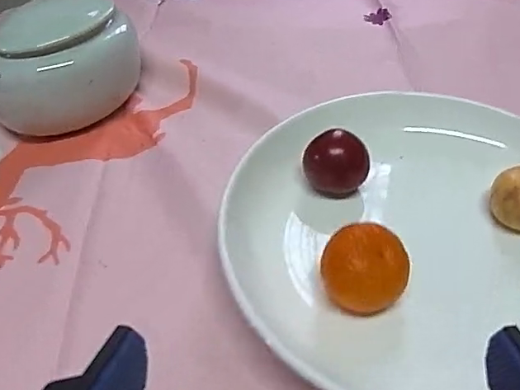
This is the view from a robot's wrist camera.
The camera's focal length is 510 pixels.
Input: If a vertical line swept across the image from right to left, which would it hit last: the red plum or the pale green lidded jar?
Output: the pale green lidded jar
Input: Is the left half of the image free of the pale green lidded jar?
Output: no
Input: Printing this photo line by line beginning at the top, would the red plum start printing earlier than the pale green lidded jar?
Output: no
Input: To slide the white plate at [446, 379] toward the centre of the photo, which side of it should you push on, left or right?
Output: right
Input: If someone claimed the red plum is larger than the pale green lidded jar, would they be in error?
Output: yes
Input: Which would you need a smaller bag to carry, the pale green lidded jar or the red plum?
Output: the red plum
